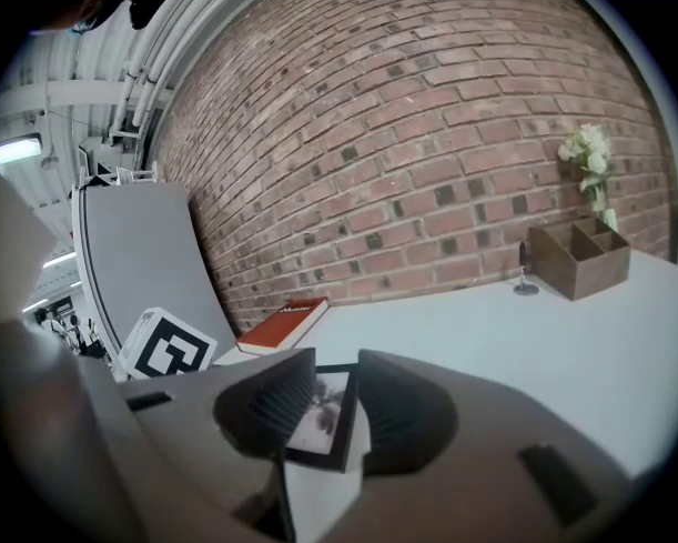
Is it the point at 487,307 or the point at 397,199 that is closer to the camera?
the point at 487,307

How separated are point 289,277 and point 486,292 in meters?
0.568

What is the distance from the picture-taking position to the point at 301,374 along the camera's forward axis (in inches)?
3.74

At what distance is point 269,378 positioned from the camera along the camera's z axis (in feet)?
0.223

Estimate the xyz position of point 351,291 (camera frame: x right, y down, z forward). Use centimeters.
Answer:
(3.6, 5.9, 48.7)

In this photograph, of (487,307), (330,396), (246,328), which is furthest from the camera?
(246,328)

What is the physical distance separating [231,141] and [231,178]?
153 mm

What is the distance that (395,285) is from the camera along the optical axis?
0.429 metres

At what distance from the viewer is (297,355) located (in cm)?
9.7

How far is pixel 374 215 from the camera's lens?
396mm

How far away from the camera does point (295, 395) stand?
87 mm

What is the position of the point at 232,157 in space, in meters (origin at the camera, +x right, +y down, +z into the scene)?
(-0.414, -0.444, 0.510)

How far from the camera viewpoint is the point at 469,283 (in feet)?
1.145

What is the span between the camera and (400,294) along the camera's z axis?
0.431 m

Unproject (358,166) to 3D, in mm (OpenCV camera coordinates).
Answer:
(49, -260, 371)

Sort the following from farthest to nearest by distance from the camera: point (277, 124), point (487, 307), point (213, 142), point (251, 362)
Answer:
point (213, 142)
point (277, 124)
point (487, 307)
point (251, 362)

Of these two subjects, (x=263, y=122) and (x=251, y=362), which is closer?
(x=251, y=362)

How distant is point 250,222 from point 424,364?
2.154ft

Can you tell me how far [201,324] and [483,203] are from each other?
1.065 metres

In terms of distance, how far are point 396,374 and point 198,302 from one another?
866 millimetres

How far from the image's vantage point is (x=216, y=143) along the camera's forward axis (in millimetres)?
522

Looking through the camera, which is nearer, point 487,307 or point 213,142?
point 487,307

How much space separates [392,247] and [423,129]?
0.291m
